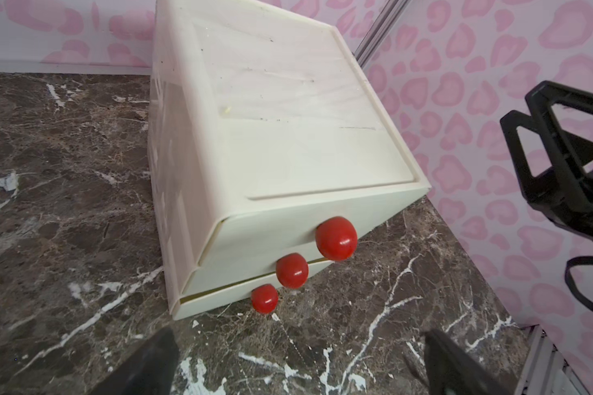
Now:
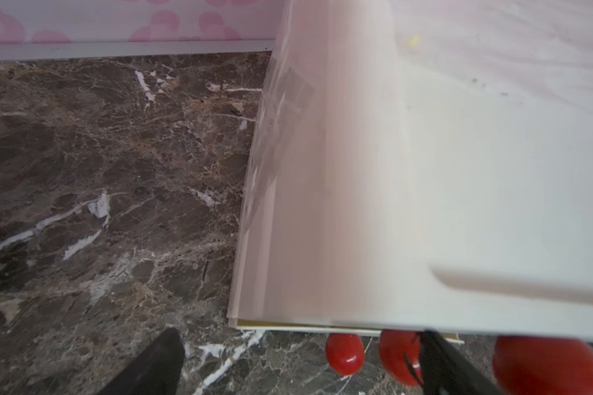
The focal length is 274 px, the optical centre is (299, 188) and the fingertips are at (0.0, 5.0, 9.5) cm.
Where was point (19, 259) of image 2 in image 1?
out of view
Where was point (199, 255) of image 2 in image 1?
[101, 219]
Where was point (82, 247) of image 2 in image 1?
out of view
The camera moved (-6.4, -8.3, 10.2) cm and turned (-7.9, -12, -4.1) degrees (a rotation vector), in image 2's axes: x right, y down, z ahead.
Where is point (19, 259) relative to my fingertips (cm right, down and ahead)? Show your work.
Match in image 1: out of view, so can't triangulate
Estimated depth: about 20.7 cm
Right of the camera: about -21.2 cm
Down from the camera: about 5.1 cm
Offset = (right, down, depth) - fingertips = (-21.2, 5.1, 20.7) - (0.0, 5.0, 9.5) = (-21.2, 0.1, 11.2) cm
Would closing now pinch that exact spot? no
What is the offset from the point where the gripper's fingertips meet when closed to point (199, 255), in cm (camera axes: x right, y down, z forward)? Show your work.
Match in image 1: (101, 219)
Lens distortion: small
With the camera's turn undone = (101, 219) rotated by (7.9, 12, 4.1) degrees = (178, 169)
Parallax in y = 169 - 255 = -86 px
Pixels from centre = 169 - 188 = -19 px
Depth = (focal length * move down - pixels from centre * move ahead) / parallax = (274 * (-8.3) - (-19) * 10.2) / (-86) = (-2274.2 - (-193.8)) / (-86) = -2080.4 / (-86) = 24.2 cm
Right of the camera: about -8.8 cm
Down from the camera: about 5.5 cm
Offset = (right, down, depth) - fingertips = (-8.8, 5.5, 24.2) - (0.0, 5.0, 9.5) = (-8.8, 0.5, 14.7) cm
Would closing now pinch that exact spot? no
